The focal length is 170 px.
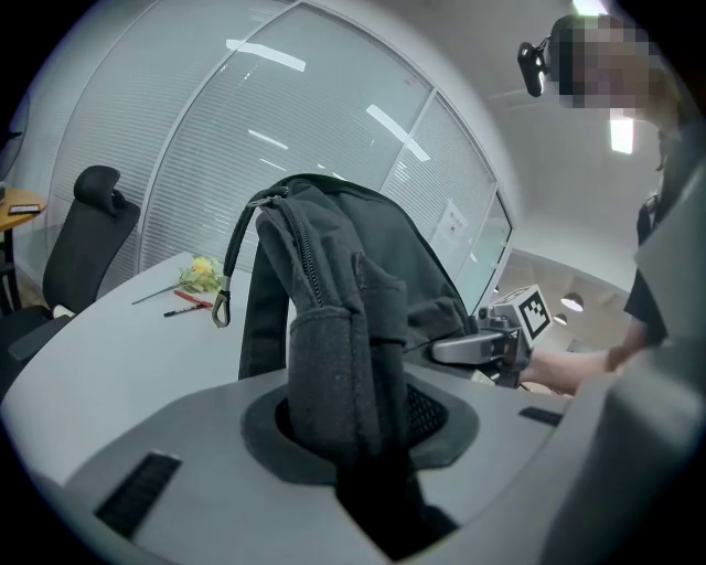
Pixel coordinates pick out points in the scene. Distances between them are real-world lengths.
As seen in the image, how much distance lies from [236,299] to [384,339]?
59.1 cm

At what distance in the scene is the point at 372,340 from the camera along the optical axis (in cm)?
8.0

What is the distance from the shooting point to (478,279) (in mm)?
1672

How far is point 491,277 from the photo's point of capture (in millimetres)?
1846

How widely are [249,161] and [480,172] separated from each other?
1.75m

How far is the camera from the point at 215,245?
2.124 ft

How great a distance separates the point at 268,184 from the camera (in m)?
0.65

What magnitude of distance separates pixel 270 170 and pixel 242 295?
0.57 meters

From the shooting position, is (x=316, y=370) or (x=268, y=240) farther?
(x=268, y=240)

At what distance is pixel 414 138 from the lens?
81.3 centimetres

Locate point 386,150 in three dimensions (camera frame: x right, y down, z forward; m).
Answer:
(0.176, -0.740, 0.787)

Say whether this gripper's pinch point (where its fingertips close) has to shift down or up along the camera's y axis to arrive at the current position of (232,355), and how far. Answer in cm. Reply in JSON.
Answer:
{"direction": "down", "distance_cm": 10.6}

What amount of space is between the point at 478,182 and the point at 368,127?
1125 mm

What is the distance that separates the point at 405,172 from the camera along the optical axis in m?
0.88

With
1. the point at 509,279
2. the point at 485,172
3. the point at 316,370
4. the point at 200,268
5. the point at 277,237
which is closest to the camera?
the point at 316,370

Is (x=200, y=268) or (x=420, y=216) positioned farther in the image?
(x=420, y=216)

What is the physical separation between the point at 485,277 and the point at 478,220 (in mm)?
848

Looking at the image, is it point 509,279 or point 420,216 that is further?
point 509,279

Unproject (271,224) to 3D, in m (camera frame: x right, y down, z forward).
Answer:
(-0.053, -0.037, 0.097)

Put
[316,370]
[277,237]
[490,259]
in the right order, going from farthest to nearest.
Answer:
[490,259]
[277,237]
[316,370]

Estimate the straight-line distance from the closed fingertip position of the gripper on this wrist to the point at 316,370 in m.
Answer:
0.06

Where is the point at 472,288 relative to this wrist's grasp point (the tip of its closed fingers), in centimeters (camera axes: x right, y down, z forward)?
(132.9, 2.4, 155.9)

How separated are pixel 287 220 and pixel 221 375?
1.069 feet

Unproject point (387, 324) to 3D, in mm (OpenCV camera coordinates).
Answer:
(16, 22, 81)

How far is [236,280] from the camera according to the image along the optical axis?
61.1 cm

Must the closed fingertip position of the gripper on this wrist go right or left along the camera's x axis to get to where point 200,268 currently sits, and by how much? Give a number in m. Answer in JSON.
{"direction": "left", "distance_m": 0.485}

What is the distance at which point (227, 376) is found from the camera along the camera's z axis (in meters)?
0.24
